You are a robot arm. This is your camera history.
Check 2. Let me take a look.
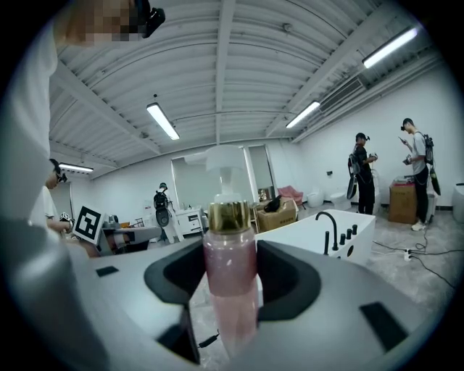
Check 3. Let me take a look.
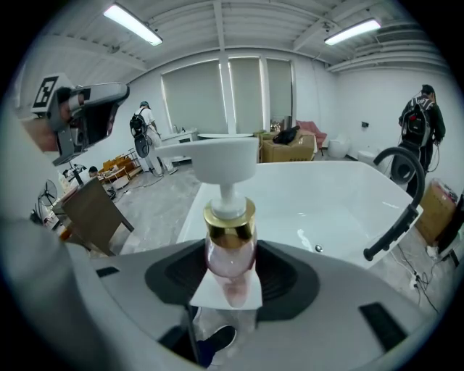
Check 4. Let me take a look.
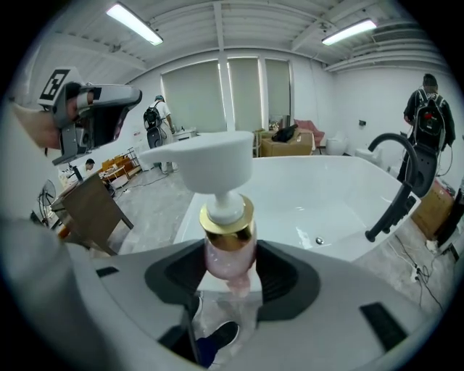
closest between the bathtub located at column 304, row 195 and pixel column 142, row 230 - The bathtub located at column 304, row 195.
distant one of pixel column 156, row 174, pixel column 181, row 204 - Pixel column 156, row 174.
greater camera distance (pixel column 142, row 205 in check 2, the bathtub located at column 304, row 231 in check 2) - Pixel column 142, row 205 in check 2.
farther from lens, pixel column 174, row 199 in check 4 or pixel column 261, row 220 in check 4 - Pixel column 174, row 199 in check 4.
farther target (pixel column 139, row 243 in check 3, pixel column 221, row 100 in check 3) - Pixel column 221, row 100 in check 3.
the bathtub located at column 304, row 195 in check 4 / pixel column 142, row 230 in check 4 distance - 1.7 meters.
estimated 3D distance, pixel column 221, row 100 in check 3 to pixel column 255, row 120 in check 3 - 1.0 meters.
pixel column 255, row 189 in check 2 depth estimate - 3.9 meters.
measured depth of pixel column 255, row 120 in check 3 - 2.8 meters.
